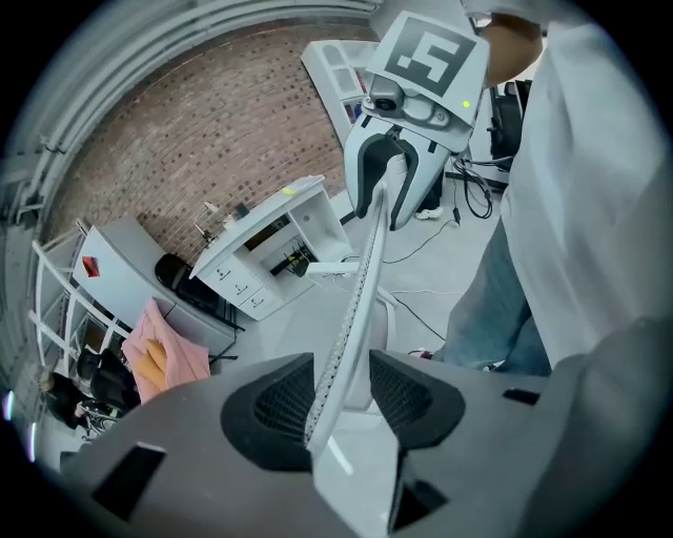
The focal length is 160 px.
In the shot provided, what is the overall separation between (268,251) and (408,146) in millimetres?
1636

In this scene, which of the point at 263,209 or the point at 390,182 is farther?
the point at 390,182

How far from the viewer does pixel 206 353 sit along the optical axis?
0.931m

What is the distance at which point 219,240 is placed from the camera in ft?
3.775

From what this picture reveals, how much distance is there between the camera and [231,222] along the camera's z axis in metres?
1.195

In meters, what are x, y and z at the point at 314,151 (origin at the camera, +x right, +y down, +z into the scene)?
(-0.257, -1.236, 1.400)

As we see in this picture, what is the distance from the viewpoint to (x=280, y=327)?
1.262 m

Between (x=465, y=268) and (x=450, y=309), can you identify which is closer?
(x=450, y=309)

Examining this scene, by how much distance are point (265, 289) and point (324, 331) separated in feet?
2.023

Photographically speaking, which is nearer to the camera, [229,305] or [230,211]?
[230,211]

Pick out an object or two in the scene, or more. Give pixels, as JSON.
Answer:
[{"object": "pink cloth", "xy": [183, 360]}, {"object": "brick wall", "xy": [210, 115]}]

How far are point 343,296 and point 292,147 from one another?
149.2cm

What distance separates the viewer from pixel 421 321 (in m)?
0.863

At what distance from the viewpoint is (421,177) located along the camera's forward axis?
0.123 metres

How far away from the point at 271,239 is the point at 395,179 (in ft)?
4.319

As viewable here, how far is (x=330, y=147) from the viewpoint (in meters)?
1.453

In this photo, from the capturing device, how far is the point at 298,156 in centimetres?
134.7

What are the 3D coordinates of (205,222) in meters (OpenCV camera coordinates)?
(-1.266, -0.464, 1.198)
